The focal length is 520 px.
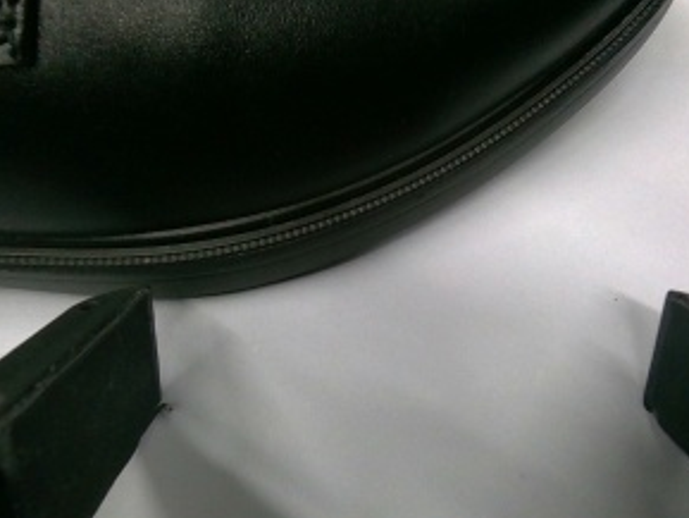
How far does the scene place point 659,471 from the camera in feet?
0.31

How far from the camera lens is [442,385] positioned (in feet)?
0.33

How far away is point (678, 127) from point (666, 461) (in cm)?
8.3

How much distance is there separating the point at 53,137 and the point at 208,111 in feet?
0.07

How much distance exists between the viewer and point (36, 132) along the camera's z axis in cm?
7.6

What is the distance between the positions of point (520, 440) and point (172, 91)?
0.09 metres

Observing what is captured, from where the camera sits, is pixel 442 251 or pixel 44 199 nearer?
pixel 44 199

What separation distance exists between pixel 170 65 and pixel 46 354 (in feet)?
0.14

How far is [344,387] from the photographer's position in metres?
0.10

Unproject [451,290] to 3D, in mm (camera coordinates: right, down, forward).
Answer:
(23, 7, 111)

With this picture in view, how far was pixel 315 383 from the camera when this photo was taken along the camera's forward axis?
102 millimetres

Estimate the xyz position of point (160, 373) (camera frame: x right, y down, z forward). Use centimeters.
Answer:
(-3.3, 2.1, 9.4)

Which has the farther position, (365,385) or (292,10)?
(365,385)

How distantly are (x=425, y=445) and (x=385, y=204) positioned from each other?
0.153 ft

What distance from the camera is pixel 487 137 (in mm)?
107

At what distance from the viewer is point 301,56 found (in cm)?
8.3

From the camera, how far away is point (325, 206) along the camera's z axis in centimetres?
10.0

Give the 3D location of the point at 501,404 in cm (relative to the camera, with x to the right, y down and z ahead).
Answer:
(3.1, 2.8, 10.0)

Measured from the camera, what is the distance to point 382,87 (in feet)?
0.29

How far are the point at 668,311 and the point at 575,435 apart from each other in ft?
0.10
